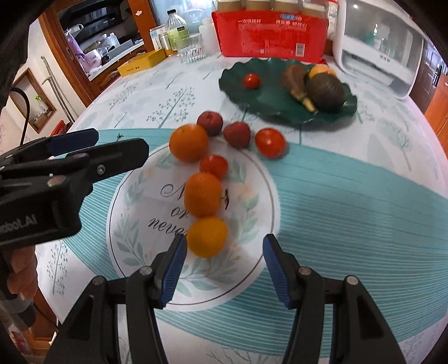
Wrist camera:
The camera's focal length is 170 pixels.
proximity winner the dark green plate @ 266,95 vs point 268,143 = point 268,143
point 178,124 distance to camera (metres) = 0.24
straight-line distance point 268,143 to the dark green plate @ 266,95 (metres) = 0.13
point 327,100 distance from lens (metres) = 0.18
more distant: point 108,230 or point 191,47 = point 191,47
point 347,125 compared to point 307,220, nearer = point 307,220
